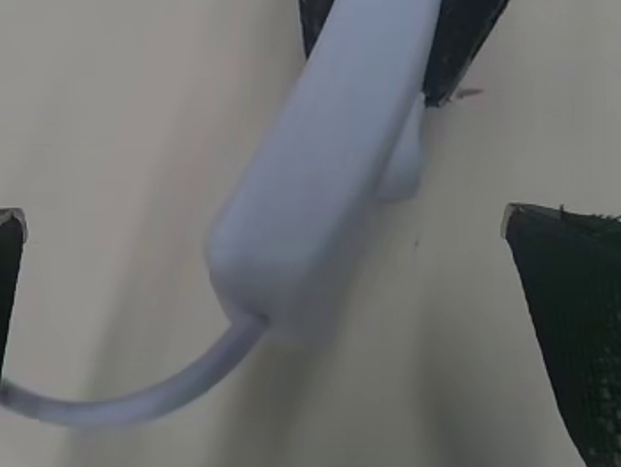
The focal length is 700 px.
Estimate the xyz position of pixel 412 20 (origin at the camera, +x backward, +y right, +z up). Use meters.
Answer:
(-0.098, 0.014, 0.030)

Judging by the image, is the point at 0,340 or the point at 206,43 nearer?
the point at 0,340

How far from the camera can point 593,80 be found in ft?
0.623

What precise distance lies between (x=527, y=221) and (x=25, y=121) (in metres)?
0.176

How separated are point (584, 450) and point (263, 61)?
0.501 feet

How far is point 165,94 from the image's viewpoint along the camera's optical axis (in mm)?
214

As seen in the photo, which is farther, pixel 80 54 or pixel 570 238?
pixel 80 54

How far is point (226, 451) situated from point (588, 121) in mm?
121

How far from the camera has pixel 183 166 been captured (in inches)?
7.99

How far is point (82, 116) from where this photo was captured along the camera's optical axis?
21.7 cm

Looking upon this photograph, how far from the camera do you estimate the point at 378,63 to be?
0.094m

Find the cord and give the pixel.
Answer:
(121, 409)

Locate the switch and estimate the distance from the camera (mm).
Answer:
[334, 130], 89 mm

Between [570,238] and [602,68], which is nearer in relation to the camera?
[570,238]

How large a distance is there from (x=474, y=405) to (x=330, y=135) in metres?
0.095

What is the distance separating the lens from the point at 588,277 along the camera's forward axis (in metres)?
0.088

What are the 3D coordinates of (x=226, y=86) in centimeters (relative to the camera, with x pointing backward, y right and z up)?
(-21.1, -2.6, 4.5)

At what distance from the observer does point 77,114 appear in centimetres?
21.8

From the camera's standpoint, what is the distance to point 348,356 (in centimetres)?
17.3
